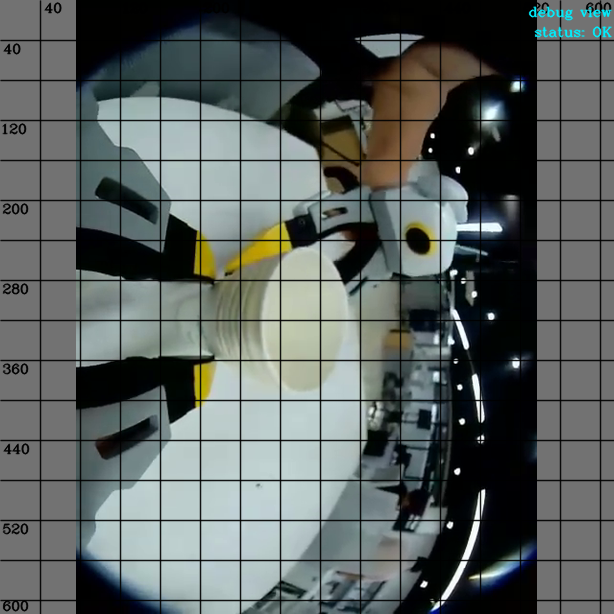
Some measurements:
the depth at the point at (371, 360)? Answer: 390 cm
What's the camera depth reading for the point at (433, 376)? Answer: 471 cm
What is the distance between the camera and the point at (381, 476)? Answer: 133 cm
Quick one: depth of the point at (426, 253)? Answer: 13 cm
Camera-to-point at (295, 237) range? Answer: 15 cm
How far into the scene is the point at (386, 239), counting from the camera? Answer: 15 cm
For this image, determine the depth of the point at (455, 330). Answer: 479 cm
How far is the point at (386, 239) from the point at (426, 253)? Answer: 4 cm
